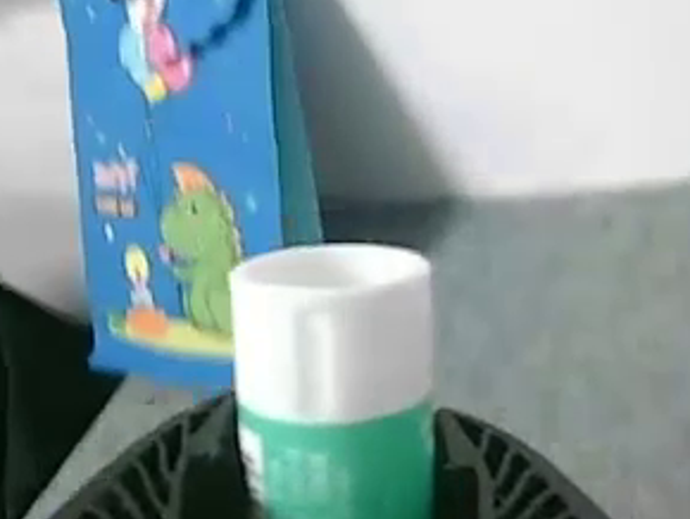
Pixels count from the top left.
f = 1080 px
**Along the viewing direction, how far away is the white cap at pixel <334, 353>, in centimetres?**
11.3 centimetres

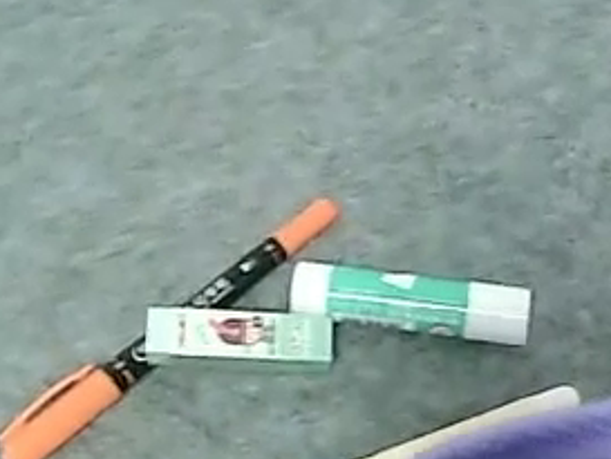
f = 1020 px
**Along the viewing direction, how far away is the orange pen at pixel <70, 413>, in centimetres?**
26.6 centimetres

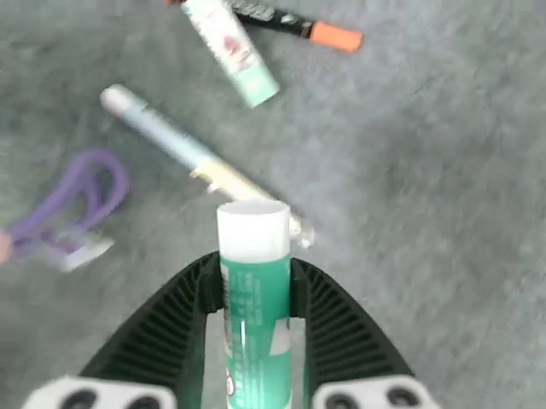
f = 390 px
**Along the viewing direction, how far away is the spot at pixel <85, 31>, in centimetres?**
21.0 centimetres

